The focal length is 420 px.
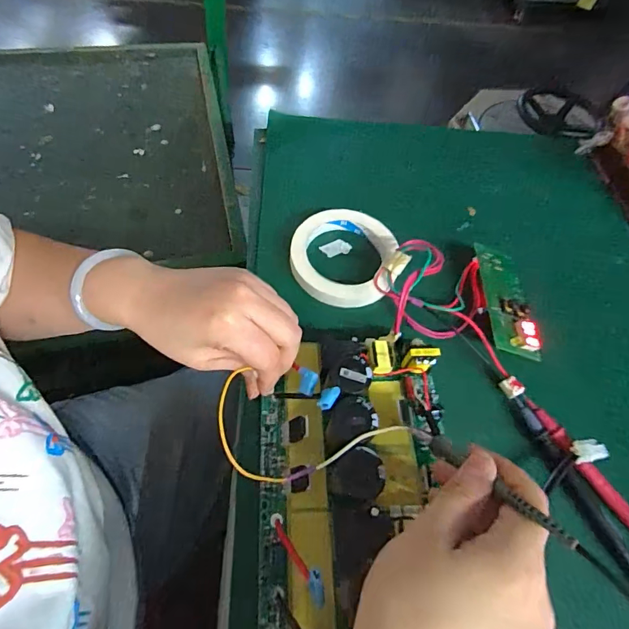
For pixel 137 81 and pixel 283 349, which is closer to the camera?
pixel 283 349

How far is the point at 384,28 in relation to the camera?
6.260ft

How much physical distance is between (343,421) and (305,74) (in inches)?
75.40

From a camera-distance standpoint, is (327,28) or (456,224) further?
(327,28)

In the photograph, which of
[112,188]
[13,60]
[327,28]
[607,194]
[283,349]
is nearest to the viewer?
[283,349]

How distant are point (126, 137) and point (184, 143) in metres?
0.096

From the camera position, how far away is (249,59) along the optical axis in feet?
5.822

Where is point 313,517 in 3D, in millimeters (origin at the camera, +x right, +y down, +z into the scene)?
(-3, 134, 313)

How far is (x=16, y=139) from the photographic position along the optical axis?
2.000 ft

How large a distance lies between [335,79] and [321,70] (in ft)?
0.256

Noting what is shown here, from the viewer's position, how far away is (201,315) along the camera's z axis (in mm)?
267

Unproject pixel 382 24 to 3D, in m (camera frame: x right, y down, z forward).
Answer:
(0.339, -1.455, 1.953)

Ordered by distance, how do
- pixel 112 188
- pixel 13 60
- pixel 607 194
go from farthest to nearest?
1. pixel 13 60
2. pixel 112 188
3. pixel 607 194

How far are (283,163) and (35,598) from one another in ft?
1.497

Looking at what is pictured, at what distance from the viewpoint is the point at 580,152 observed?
516 mm

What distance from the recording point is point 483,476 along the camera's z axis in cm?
25.1

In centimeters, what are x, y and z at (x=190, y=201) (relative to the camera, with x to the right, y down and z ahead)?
(-18.1, -16.8, 58.9)

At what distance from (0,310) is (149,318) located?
0.473 ft

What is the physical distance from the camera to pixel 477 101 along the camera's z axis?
885 mm

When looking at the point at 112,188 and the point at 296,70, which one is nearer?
the point at 112,188

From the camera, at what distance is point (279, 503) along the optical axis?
0.314m

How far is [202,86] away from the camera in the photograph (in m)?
0.701

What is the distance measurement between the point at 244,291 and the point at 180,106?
557mm
